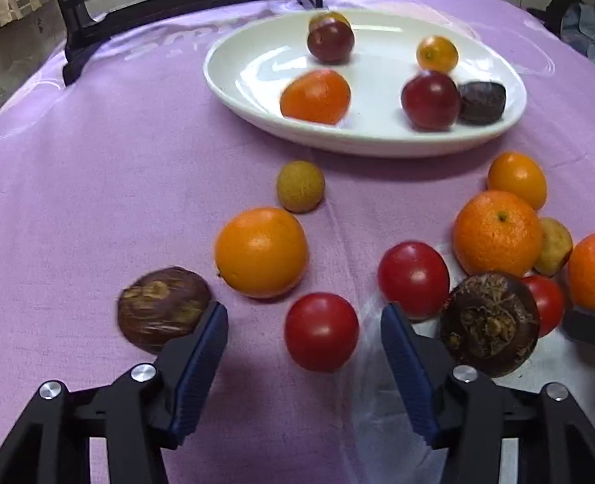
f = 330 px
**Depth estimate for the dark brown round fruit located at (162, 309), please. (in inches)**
4.8 inches

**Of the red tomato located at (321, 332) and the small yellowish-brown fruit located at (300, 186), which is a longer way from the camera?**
The small yellowish-brown fruit

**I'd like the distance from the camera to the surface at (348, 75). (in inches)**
9.8 inches

